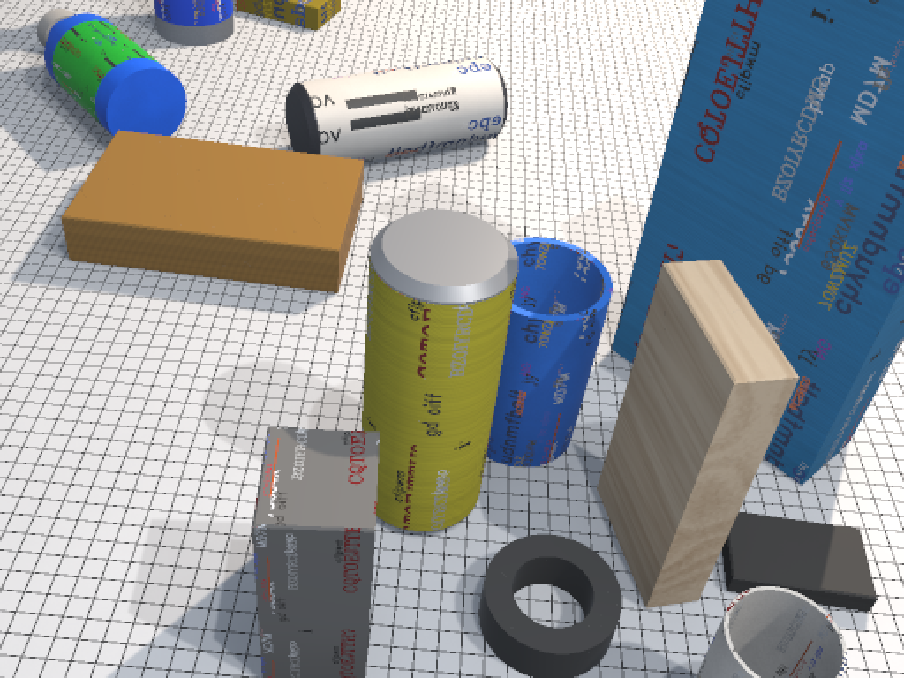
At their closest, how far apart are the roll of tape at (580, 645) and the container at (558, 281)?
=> 51 millimeters.
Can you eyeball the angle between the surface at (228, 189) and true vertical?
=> 90°.
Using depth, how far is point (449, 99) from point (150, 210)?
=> 199 millimeters.
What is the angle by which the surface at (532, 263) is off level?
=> 90°.
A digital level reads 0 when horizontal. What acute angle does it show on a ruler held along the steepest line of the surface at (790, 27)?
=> 90°.
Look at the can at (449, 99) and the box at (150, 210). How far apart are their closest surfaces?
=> 10 millimeters.
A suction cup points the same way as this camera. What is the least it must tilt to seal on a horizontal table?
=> 48°.
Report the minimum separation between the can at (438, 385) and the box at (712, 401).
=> 54 millimeters.
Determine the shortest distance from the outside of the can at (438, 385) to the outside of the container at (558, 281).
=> 8 millimeters.
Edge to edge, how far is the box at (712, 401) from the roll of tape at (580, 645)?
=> 15 millimeters.
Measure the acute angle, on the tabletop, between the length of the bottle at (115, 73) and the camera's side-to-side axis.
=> 50°.
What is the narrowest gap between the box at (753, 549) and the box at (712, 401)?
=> 14 millimeters.
